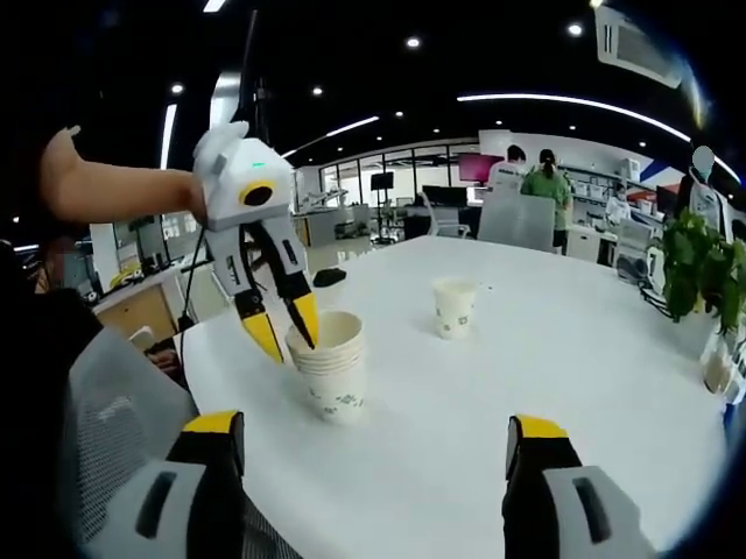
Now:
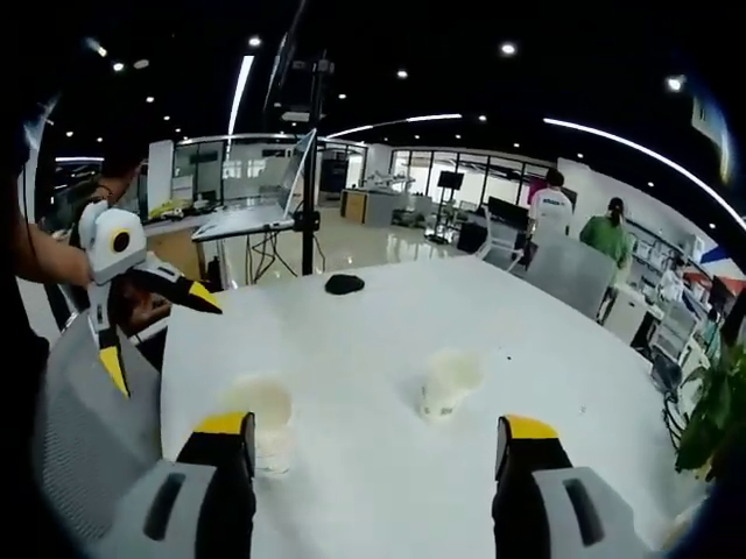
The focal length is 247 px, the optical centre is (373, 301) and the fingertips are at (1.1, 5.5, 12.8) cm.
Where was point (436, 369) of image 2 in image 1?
[441, 289]
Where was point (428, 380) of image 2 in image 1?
[439, 300]
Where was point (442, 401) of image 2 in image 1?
[456, 312]
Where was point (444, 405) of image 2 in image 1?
[459, 315]
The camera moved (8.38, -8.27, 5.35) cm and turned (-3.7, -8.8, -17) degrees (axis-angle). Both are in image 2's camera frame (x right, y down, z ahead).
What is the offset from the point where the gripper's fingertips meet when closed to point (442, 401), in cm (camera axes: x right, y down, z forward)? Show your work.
Match in image 1: (456, 312)
Lens distortion: too large to triangulate
Depth by eye ~ 26.6 cm
Right of the camera ~ 8.1 cm
Down from the camera ~ 11.7 cm
Offset = (right, down, depth) - fingertips = (8.1, 11.7, 26.6) - (1.1, 5.5, 12.8) = (7.0, 6.2, 13.8) cm
Between the fingers? no
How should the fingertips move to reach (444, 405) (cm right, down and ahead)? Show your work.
Match in image 1: (459, 315)
Lens distortion: too large to triangulate
Depth by eye ~ 27.2 cm
Right of the camera ~ 8.6 cm
Down from the camera ~ 12.7 cm
Offset = (right, down, depth) - fingertips = (8.6, 12.7, 27.2) - (1.1, 5.5, 12.8) = (7.5, 7.2, 14.4) cm
Between the fingers? no
